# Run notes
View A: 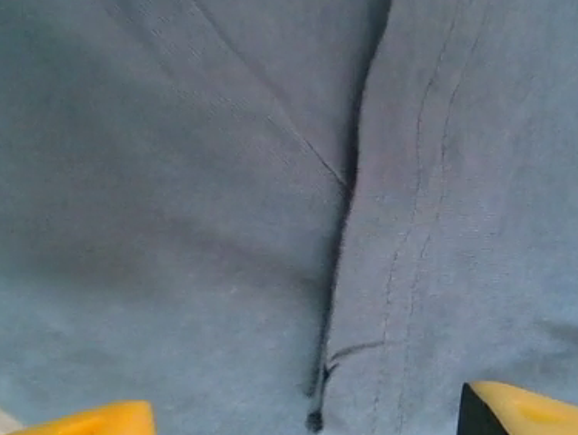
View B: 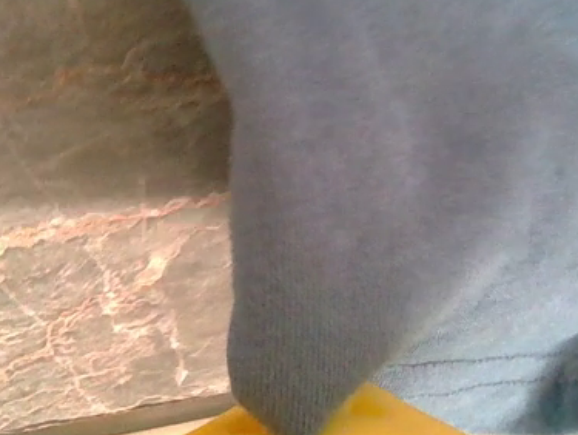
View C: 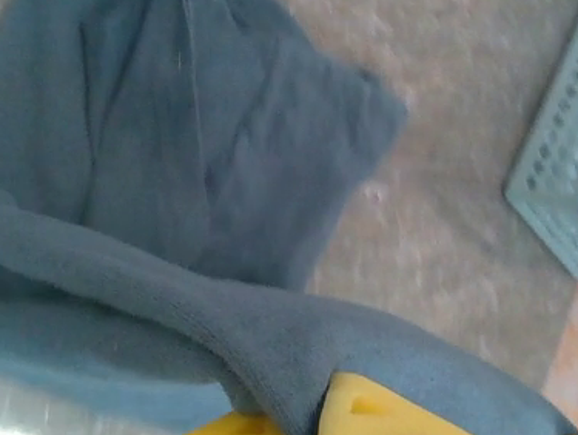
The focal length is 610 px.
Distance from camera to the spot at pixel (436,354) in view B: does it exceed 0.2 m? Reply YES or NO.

NO

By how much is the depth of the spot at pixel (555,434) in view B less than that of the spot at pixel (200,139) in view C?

0.112 m

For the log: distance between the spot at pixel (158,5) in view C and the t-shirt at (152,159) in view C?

About 0.073 m

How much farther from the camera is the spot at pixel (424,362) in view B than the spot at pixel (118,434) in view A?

0.087 m

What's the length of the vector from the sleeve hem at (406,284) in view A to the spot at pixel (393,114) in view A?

About 0.041 m

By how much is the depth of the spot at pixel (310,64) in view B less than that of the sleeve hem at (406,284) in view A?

0.034 m

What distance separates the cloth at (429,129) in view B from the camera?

About 0.126 m

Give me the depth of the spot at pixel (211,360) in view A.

About 0.137 m

